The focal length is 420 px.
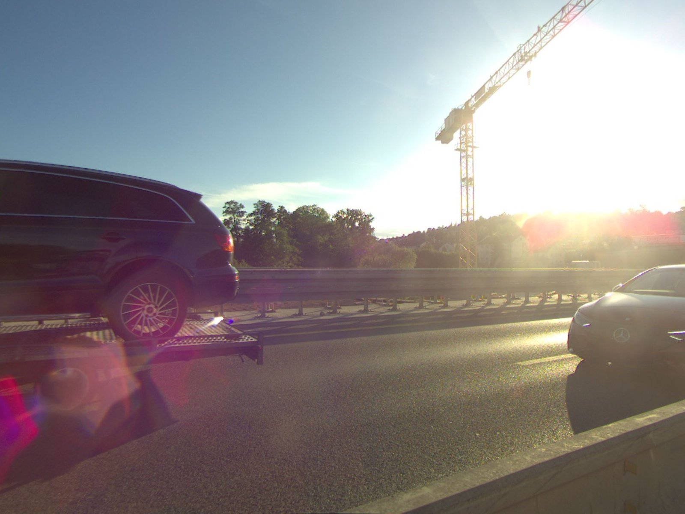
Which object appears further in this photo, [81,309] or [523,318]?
[523,318]

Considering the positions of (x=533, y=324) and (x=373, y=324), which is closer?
(x=373, y=324)

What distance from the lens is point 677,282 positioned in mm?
7840

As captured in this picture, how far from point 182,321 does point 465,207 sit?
67098mm

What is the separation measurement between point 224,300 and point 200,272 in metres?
0.39

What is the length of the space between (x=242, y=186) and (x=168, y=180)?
86 centimetres

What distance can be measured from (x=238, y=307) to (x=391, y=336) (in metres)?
3.81

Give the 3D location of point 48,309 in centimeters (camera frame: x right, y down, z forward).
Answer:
(-271, 46, 386)

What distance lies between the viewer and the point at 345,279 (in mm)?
11027

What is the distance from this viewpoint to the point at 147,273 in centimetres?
436

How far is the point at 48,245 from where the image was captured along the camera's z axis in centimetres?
391

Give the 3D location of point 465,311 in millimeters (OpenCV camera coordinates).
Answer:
(3439, 1459, 11801)

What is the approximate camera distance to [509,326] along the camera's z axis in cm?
921

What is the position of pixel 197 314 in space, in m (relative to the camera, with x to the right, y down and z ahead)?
(-2.12, 0.81, 6.15)

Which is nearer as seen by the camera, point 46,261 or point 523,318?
point 46,261

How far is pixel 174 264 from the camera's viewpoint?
4.41 metres

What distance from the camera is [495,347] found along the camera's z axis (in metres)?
6.91

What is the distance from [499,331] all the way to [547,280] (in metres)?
8.04

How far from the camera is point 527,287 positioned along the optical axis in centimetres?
1493

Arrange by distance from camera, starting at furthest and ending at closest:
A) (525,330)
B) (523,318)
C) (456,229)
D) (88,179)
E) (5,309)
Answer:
1. (456,229)
2. (523,318)
3. (525,330)
4. (88,179)
5. (5,309)

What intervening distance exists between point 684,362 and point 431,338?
3.64 m

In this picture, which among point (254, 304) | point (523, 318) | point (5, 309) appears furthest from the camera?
point (523, 318)

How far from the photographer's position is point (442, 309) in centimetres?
1203
